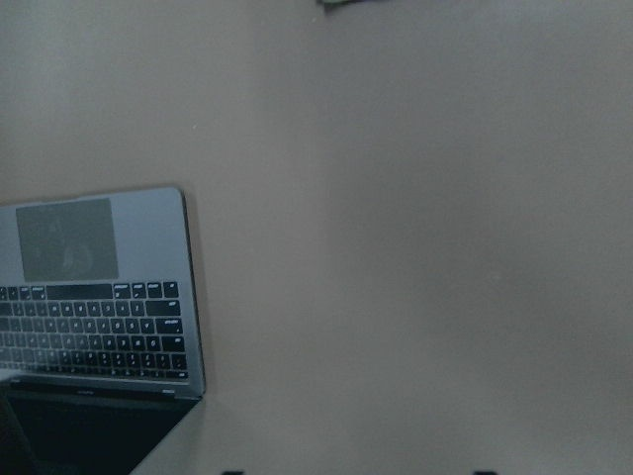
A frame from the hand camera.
Q: distance between the surface at (282, 257) and the surface at (552, 69)?
=> 24.5 centimetres
The surface at (177, 219) is how far from the camera?
=> 39.5 centimetres
Tell me which of the surface at (244, 227) and the surface at (552, 69) is more distant from the lens.
=> the surface at (244, 227)
Report the point-to-point distance between the surface at (244, 227) and the surface at (563, 231).
=> 24.9 centimetres
The surface at (344, 299) or the surface at (563, 231), which one's closer?
=> the surface at (563, 231)
Between the surface at (344, 299) and the surface at (312, 220), how far is it?
=> 7.2 centimetres
From the viewpoint of this shot, is the surface at (282, 257) under 20 centimetres away? (yes/no)
=> no
Tell me the distance from the viewpoint to the surface at (312, 220).
=> 37.9 centimetres
